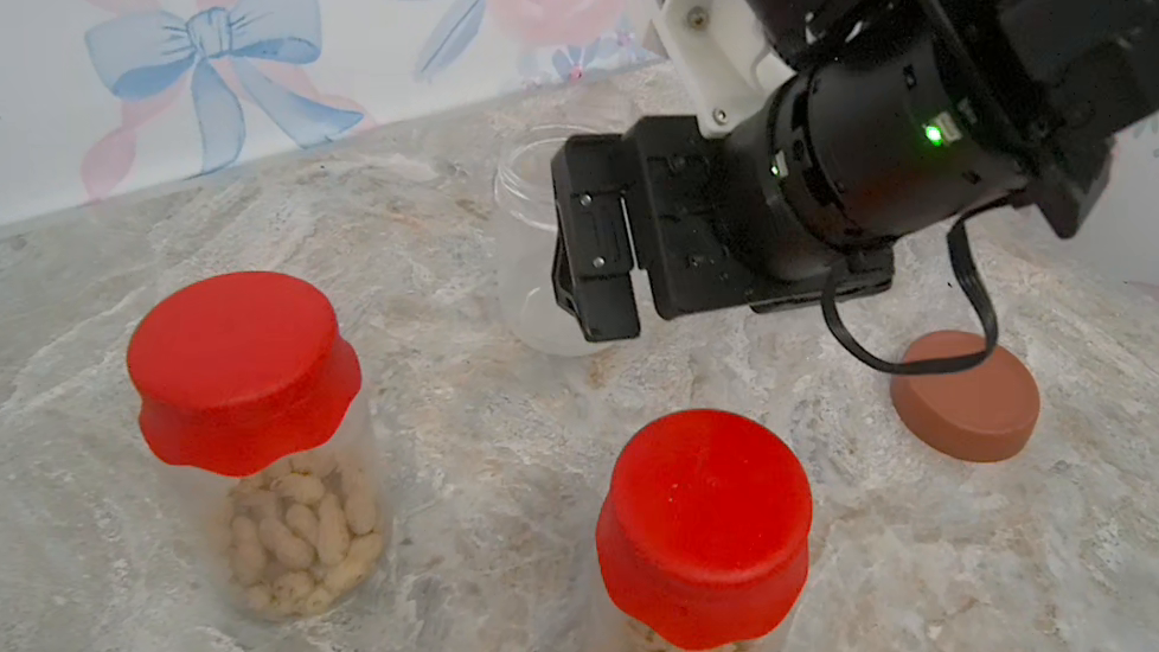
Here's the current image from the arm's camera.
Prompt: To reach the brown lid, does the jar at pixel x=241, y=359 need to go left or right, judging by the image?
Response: right

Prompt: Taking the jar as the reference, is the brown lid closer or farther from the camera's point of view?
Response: farther

